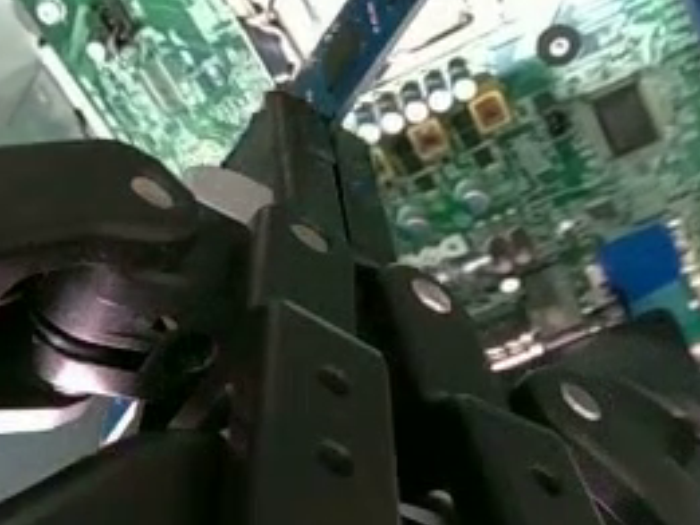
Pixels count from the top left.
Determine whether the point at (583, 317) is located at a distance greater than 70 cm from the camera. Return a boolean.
False
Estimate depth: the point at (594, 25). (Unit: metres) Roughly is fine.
Approximately 0.30 m
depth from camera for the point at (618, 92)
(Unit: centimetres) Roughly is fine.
Approximately 31 cm
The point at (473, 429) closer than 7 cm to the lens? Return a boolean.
False
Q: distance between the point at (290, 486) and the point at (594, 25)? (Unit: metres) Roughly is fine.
Approximately 0.25 m
